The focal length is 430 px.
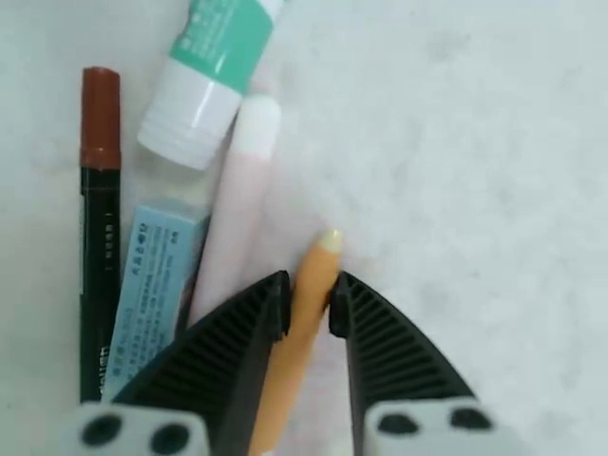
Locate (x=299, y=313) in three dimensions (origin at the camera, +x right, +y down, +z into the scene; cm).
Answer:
(-0.4, 2.6, 13.3)

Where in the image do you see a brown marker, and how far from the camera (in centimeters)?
[98,219], 13.4 centimeters

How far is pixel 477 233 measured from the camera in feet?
0.469

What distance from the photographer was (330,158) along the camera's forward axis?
141 mm

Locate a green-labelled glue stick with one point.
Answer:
(214, 67)

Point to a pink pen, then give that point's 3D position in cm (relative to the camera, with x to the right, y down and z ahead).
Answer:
[237, 209], at (-2.3, -0.6, 13.3)

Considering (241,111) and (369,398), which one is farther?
(241,111)

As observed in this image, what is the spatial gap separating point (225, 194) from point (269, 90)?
0.121 ft

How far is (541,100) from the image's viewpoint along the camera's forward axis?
5.26 inches

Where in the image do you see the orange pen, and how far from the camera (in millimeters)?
(321, 262), 135 millimeters

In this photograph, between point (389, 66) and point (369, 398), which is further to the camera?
point (389, 66)

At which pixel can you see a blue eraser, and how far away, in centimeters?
(153, 284), 13.0 centimeters

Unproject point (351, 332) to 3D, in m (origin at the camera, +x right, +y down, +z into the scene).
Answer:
(0.010, 0.027, 0.109)

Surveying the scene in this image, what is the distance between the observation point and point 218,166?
0.138m

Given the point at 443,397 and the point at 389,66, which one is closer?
the point at 443,397

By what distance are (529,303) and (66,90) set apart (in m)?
0.167

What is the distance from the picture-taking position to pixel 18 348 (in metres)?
0.154

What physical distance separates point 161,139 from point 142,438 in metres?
0.079

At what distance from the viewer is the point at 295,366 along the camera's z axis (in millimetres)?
137

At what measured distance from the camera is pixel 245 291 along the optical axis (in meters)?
0.122

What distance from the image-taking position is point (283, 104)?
0.457 ft

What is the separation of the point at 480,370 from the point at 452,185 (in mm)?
67
